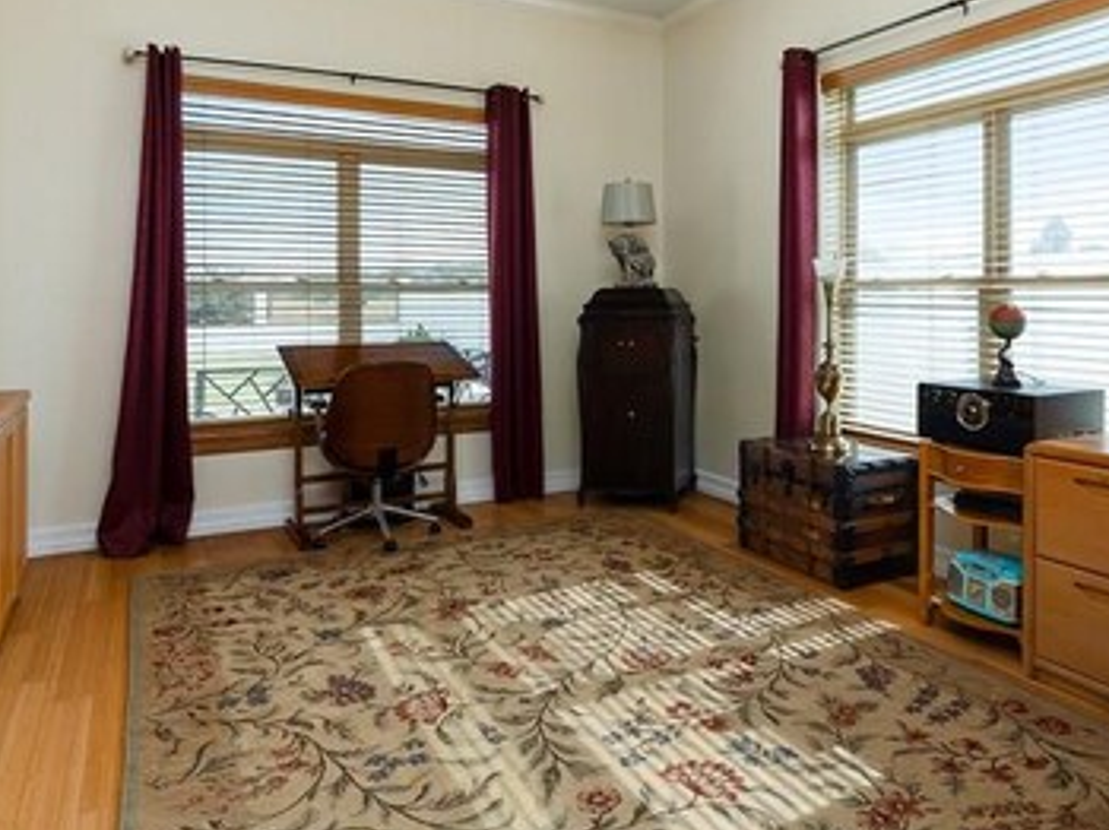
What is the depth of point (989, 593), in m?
2.930
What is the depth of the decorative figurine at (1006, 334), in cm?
309.4
